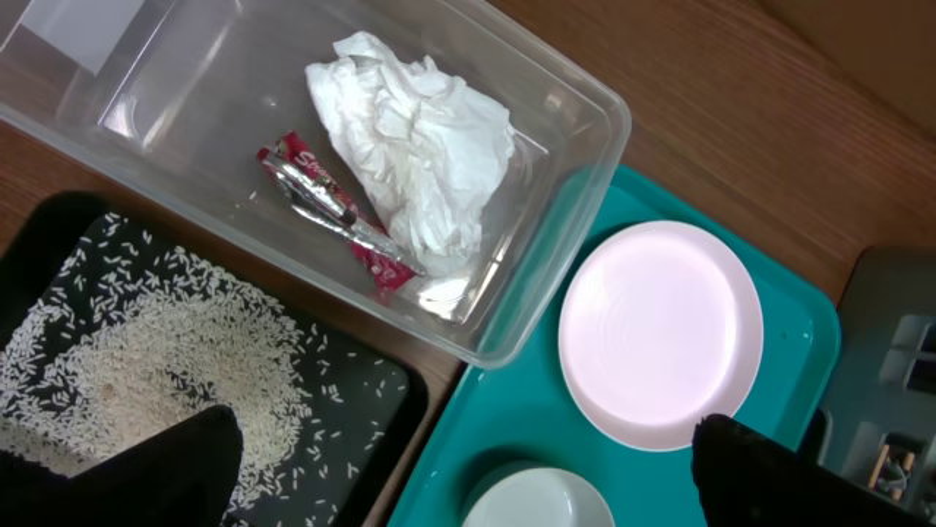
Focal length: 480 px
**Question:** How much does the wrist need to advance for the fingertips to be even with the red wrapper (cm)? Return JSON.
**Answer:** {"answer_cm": 23.3}

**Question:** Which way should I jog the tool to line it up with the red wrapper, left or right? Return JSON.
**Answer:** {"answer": "left"}

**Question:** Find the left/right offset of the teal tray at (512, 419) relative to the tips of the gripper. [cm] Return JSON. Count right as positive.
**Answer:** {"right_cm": 3.4}

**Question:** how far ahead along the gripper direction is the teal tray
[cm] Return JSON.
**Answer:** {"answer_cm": 21.4}

